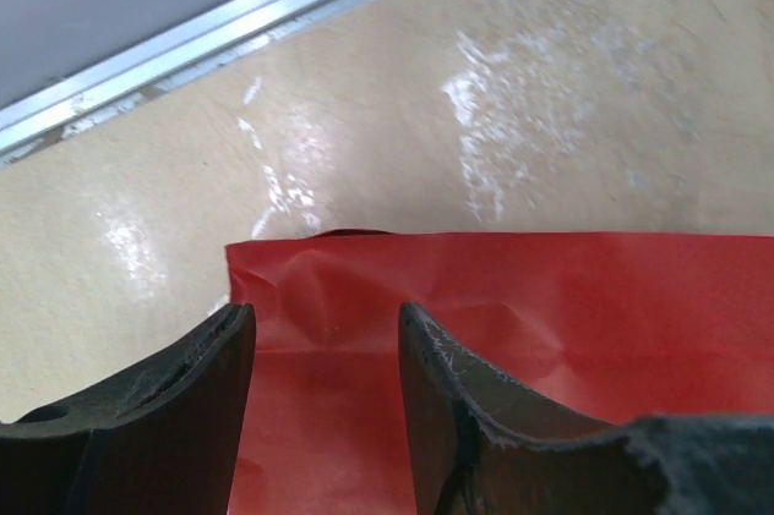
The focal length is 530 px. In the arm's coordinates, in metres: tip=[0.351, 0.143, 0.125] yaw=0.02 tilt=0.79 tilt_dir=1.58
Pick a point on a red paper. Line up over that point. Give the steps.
Red paper: at (641, 324)
Spot straight below the gripper: (330, 275)
Error right in the picture: about 0.124 m
Error up in the picture: about -0.016 m
Picture right, in the arm's axes = (cos(yaw), sin(yaw)) = (cos(0.02), sin(0.02)) = (1.000, 0.020)
Picture up, in the arm's axes = (-sin(yaw), cos(yaw)) = (-0.020, 1.000)
Move = error right * picture right + error up * picture up = 0.124 * (1.000, 0.020) + (-0.016) * (-0.020, 1.000) = (0.124, -0.014) m
Goal = tip + move = (0.351, 0.143) + (0.124, -0.014) = (0.475, 0.129) m
Length of the move = sqrt(0.124^2 + (-0.014)^2) = 0.125 m
Lined up already (within 0.02 m)? 0.125 >= 0.02, so no
